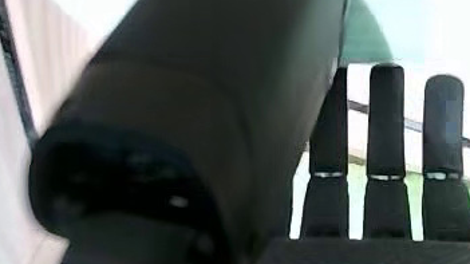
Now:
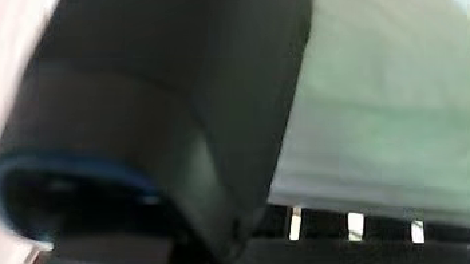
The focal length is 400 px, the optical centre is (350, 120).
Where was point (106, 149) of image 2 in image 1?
on the gripper
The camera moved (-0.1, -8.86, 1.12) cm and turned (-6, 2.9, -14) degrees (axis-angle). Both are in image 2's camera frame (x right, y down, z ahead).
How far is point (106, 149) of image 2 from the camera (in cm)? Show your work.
Same point in image 1: it moves with the camera, so can't triangulate
Estimated depth ≈ 4.7 cm
